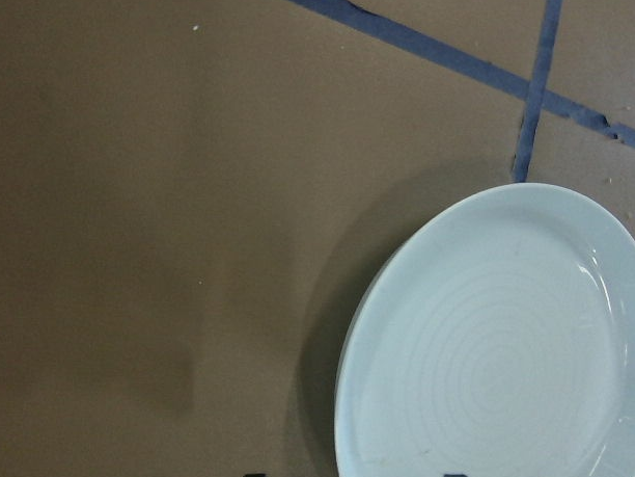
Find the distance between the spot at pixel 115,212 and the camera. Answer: 16.9 centimeters
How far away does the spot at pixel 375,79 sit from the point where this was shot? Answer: 20.2 centimeters
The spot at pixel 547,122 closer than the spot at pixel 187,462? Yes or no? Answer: No
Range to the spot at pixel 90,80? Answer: 16.4 centimeters
